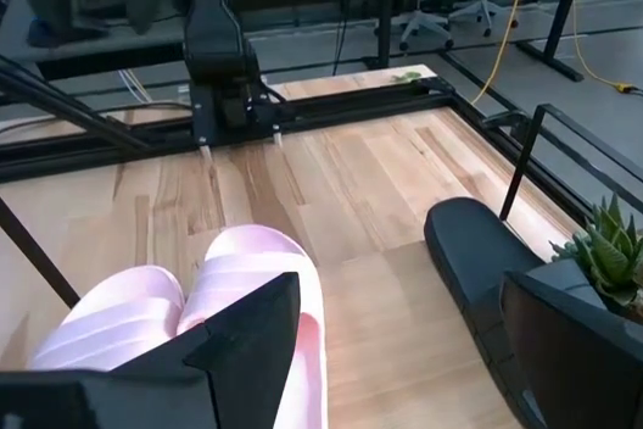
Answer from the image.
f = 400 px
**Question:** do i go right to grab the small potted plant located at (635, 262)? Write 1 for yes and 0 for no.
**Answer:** 1

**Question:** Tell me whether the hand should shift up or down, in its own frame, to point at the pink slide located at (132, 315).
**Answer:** down

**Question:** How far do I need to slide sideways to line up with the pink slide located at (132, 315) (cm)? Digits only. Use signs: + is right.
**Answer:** -17.4

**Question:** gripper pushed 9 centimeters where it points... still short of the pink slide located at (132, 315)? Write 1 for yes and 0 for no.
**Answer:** 1

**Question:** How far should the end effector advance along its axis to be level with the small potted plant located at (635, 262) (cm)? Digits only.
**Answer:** 18.6

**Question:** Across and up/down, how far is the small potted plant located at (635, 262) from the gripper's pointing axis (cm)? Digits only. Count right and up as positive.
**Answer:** [20.2, -8.6]

